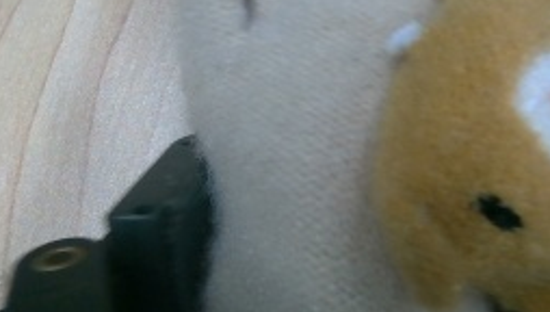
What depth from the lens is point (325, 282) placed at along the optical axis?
65 mm

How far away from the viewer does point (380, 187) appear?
0.062m

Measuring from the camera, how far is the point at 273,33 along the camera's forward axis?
0.081 meters

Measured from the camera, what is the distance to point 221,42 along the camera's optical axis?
8.9 cm

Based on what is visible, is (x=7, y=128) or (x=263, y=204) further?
(x=7, y=128)

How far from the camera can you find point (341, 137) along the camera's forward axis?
0.217 ft

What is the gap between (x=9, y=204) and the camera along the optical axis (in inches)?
4.55

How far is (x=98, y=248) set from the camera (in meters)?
0.073

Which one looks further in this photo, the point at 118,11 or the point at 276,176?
the point at 118,11

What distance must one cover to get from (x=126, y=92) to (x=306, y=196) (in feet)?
0.222

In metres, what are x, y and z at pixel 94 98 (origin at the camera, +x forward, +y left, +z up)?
(0.119, 0.042, 0.013)

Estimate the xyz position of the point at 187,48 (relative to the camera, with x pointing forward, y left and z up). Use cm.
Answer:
(11.6, 2.0, 2.5)

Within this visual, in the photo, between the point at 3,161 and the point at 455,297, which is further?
the point at 3,161

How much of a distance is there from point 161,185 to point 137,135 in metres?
0.039

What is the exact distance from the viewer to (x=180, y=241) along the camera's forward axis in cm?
7.3

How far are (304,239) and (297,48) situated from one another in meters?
0.030

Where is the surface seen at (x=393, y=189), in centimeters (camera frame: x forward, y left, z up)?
(6.0, -1.6, -0.4)

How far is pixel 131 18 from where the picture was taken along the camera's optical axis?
4.86 inches

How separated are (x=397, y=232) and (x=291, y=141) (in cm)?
2.1

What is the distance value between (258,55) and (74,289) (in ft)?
0.147
